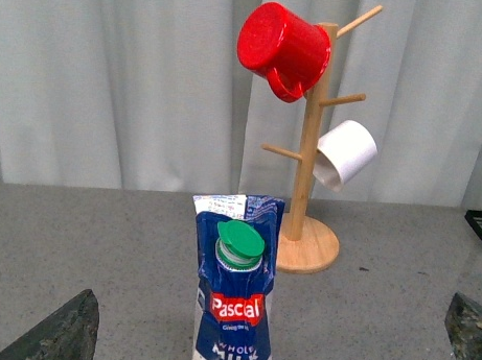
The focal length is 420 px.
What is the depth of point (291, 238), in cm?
58.4
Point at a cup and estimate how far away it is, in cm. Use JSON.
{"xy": [346, 149], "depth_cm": 51.1}
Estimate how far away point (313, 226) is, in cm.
61.6
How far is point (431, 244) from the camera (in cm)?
62.1
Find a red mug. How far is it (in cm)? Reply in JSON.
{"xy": [283, 48], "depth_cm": 38.2}
